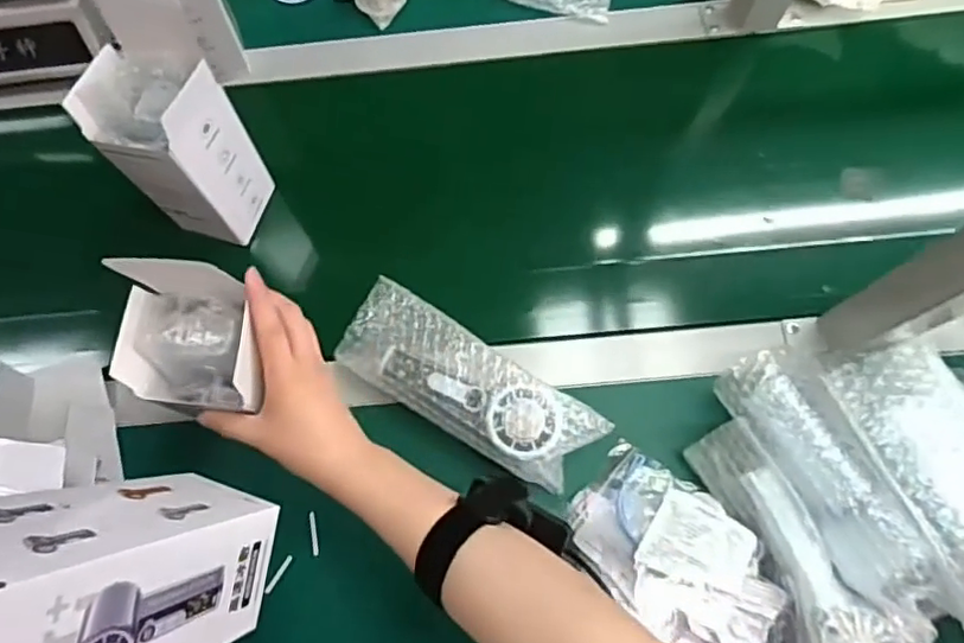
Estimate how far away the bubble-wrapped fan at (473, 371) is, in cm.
54.9
